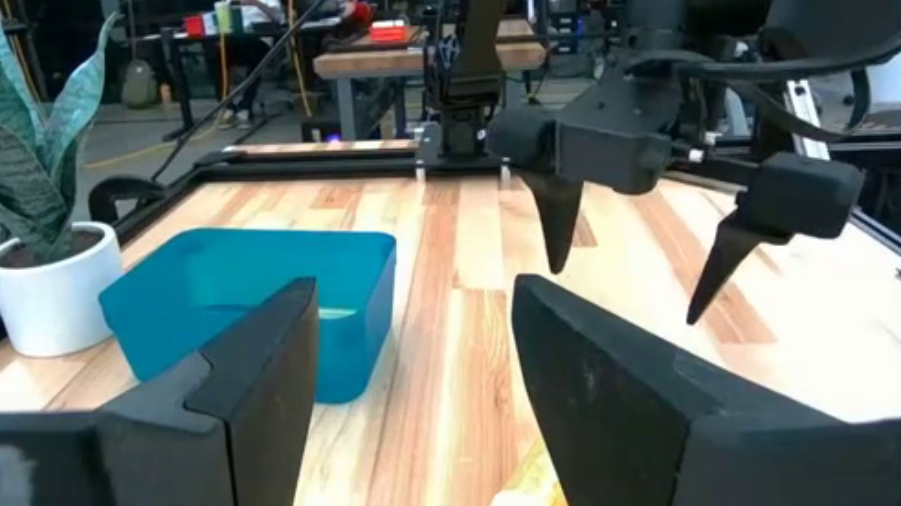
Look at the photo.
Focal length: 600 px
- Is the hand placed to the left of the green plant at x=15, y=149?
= No
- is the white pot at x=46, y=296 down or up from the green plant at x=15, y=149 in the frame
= down
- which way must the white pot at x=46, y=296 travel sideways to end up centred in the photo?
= right
